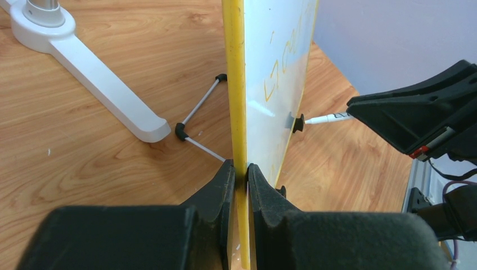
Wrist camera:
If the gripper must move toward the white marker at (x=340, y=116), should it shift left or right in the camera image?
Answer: right
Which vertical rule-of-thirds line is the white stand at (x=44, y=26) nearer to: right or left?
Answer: left
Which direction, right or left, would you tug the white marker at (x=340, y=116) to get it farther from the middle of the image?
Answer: right
